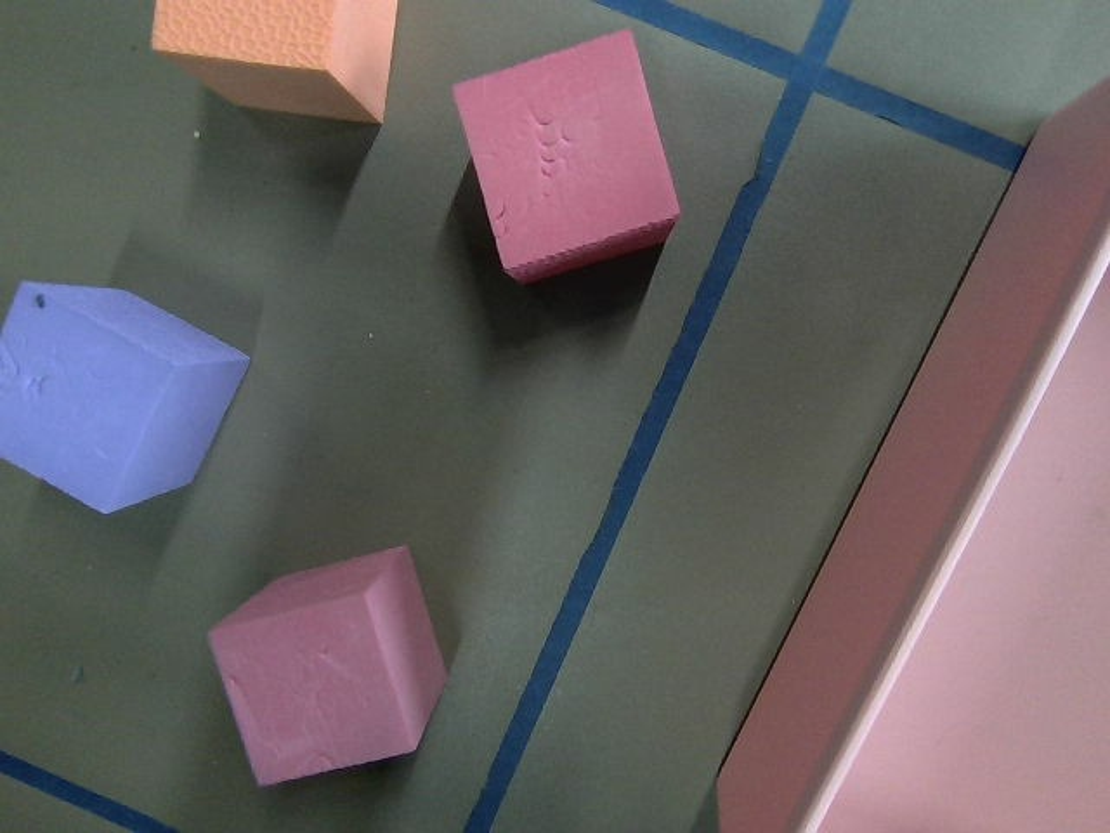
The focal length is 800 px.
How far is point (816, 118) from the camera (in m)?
0.305
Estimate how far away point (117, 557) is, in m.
0.339
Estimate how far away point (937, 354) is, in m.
0.298
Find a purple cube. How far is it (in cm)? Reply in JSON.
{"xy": [117, 391], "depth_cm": 27.2}
